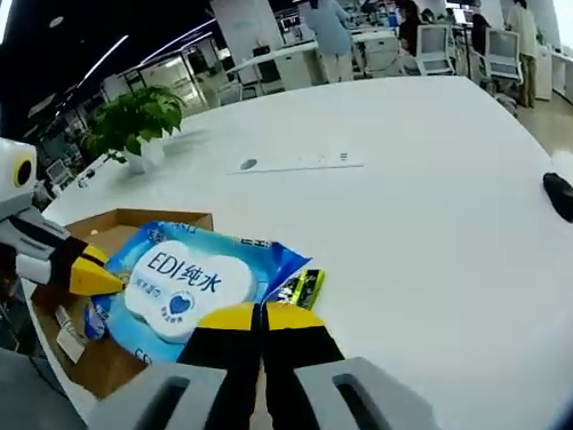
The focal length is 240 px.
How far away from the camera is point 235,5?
383.6 cm

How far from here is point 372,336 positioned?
206 millimetres

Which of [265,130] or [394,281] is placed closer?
[394,281]

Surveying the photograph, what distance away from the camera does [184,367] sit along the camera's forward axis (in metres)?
0.06

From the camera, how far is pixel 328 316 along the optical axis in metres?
0.24

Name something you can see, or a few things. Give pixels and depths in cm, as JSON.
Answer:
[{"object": "pack", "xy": [177, 281], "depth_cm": 15.1}, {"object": "box", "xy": [116, 227], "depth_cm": 45.0}, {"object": "potted plant", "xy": [132, 120], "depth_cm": 57.8}, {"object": "white table", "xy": [407, 236], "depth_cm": 27.9}]

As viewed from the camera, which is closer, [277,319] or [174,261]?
[277,319]

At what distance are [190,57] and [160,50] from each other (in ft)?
2.99

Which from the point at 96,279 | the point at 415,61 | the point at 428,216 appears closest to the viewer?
the point at 96,279

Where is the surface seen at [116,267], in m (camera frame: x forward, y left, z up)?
(0.167, 0.145, -0.048)

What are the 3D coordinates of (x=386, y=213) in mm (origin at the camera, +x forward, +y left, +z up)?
(317, -139, 1)

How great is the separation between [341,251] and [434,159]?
0.25 meters

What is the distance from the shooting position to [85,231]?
1.245 feet

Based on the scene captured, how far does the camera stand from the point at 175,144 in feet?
2.79

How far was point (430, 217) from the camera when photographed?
0.28 meters

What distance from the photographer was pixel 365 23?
4014mm

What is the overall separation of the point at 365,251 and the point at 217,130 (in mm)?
698

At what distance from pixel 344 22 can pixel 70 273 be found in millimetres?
2812
